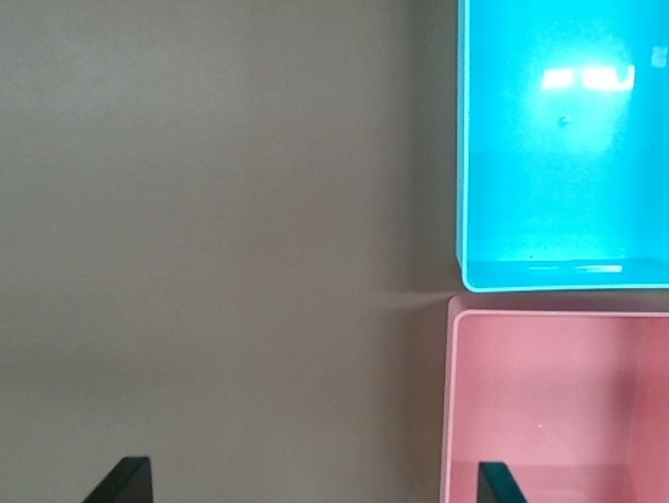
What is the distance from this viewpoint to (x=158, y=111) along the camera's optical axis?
600mm

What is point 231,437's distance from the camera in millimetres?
655

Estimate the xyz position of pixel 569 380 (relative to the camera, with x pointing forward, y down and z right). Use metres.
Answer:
(0.615, 0.147, 0.268)

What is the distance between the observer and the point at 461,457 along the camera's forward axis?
0.64 metres

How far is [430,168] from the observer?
591 millimetres

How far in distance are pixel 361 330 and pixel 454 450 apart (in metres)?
0.18

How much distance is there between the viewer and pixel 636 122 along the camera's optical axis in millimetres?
570

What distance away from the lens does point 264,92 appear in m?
0.59

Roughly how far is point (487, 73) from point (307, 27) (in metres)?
0.19

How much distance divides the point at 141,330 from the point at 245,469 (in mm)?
207

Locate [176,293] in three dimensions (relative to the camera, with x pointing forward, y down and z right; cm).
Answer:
(63.0, 4.7, -17.7)

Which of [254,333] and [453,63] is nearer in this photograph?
[453,63]

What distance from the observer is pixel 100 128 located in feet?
1.99

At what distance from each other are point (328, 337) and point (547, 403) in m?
0.26

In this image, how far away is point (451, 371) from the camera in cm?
54.7

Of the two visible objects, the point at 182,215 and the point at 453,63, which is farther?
the point at 182,215

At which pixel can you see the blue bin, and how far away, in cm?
[592,98], 57.0 cm

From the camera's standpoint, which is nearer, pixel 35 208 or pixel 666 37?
pixel 666 37
